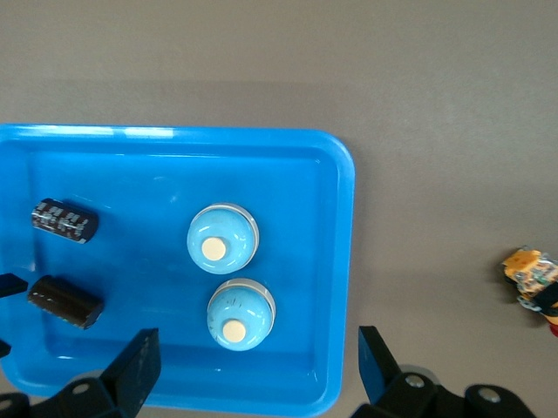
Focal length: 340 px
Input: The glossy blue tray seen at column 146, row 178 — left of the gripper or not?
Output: yep
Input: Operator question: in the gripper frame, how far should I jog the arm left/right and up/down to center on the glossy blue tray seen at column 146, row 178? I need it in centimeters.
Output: left by 11.4 / up by 7.1
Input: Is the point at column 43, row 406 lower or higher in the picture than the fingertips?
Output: lower
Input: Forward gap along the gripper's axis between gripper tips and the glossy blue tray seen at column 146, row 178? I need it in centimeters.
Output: 16.2
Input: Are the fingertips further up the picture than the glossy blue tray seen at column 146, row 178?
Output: nope
